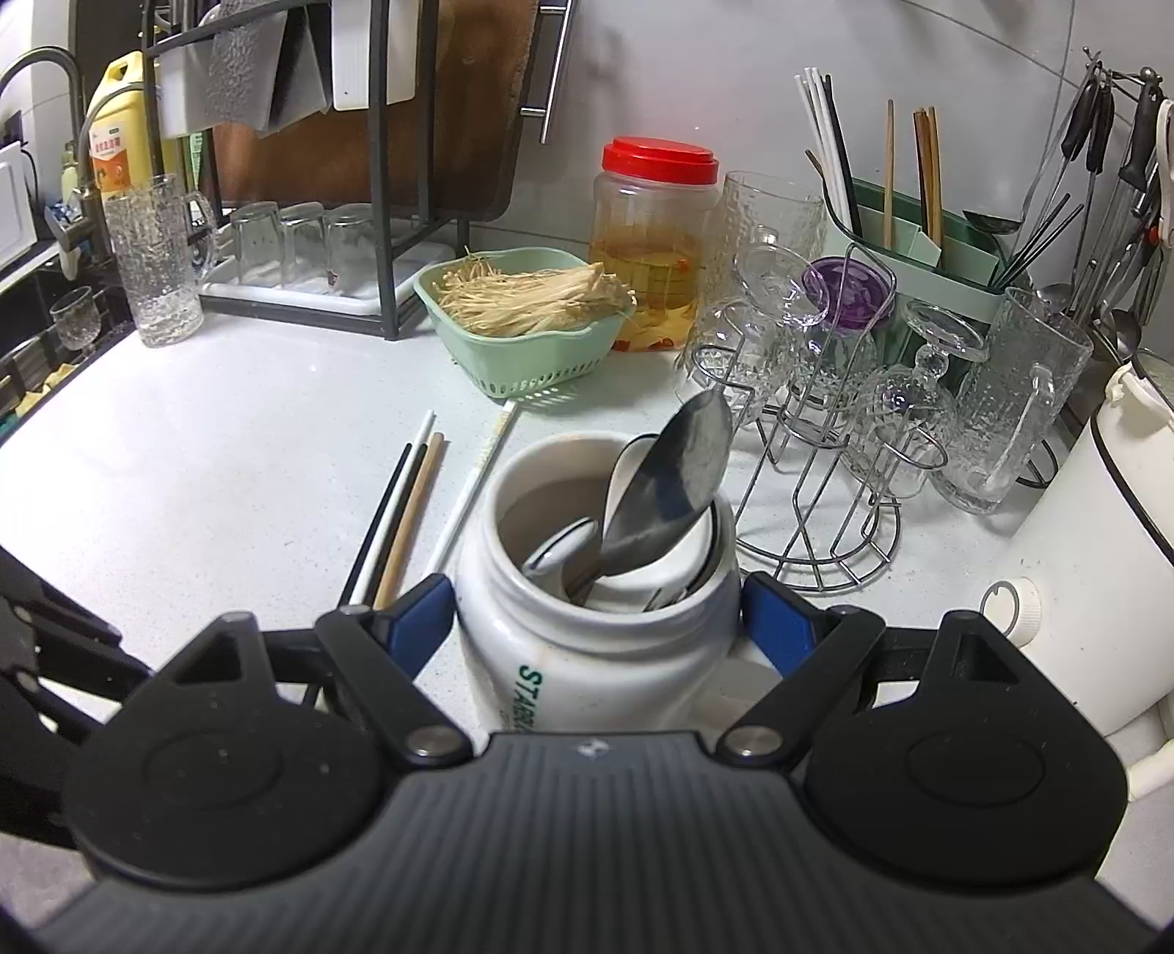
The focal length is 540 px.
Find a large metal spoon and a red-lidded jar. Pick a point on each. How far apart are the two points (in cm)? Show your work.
Large metal spoon: at (674, 485), depth ~ 10.6 cm
Red-lidded jar: at (658, 194), depth ~ 37.0 cm
Offset across the image ~ 20.2 cm
Depth offset = 37.0 - 10.6 = 26.4 cm
Straight-line distance = sqrt(offset across the image**2 + depth offset**2) = sqrt(20.2**2 + 26.4**2) = 33.2 cm
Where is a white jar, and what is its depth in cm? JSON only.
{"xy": [552, 664], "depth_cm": 10.8}
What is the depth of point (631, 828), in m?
0.044
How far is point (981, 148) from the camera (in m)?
0.333
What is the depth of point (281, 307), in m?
0.434
